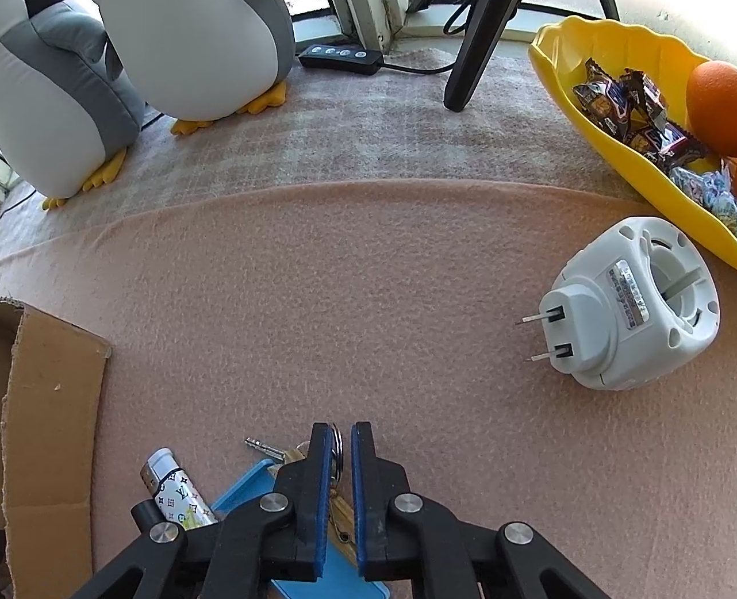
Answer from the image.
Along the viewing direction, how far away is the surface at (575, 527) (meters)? 0.098 m
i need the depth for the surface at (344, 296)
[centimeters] 15.3 cm
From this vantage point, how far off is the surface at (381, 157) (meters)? 0.184 m
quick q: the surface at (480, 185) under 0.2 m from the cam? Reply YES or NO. YES
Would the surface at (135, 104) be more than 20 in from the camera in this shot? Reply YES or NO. NO
